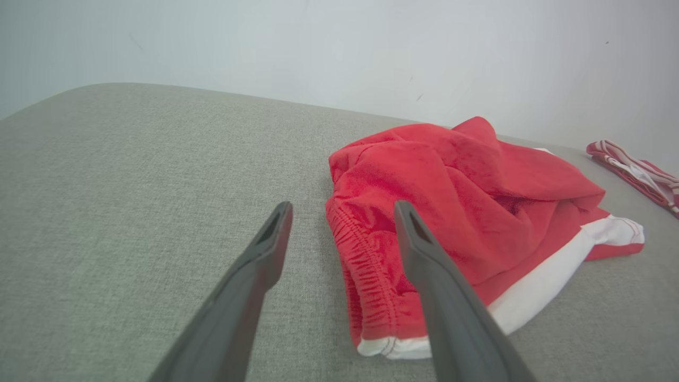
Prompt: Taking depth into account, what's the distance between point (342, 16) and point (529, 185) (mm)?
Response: 475

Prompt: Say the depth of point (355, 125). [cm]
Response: 36.5

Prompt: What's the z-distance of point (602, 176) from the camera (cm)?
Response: 40.4

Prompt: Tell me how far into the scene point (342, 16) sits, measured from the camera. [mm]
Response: 498

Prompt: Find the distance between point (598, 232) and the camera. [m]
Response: 0.228

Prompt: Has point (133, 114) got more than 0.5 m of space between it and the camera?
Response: nope

